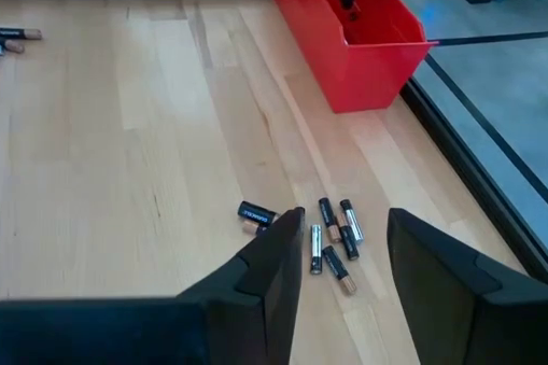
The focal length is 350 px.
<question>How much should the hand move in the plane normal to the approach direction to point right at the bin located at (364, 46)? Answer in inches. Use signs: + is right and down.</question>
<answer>1.6, -1.9</answer>
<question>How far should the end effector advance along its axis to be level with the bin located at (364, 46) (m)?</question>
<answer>0.265</answer>
